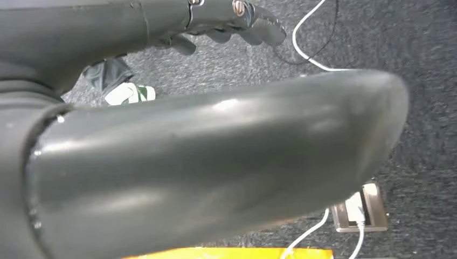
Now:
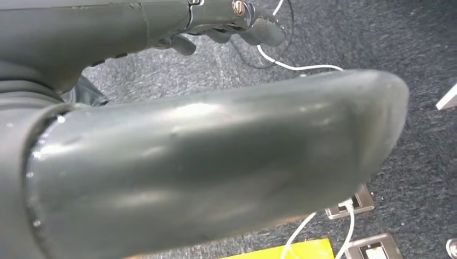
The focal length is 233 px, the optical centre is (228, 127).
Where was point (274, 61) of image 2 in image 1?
[308, 58]
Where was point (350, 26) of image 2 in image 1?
[398, 30]
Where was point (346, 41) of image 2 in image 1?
[391, 47]
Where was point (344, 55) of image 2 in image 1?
[386, 62]
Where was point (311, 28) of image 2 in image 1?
[354, 28]
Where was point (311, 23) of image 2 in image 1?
[355, 22]
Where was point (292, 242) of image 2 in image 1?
[294, 247]
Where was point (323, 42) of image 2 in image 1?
[364, 44]
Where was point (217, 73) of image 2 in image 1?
[246, 62]
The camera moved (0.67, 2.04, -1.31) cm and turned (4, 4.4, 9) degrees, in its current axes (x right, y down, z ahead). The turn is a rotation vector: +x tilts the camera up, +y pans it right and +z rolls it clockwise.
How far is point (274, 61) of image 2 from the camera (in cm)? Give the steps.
Same point in image 1: (308, 58)
Lens distortion: small
Without the rotation = (308, 58) rotated by (-4, -4.4, -9) degrees = (277, 67)
Parallax in y = 67 − 61 = 6 px, too small to triangulate
Depth by eye ≈ 68.9 cm
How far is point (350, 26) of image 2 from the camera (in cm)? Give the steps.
Same point in image 1: (398, 30)
Lens distortion: small
Without the rotation = (398, 30) rotated by (-4, -4.4, -9) degrees = (353, 31)
Parallax in y = 31 − 26 = 5 px, too small to triangulate
Depth by eye ≈ 67.5 cm
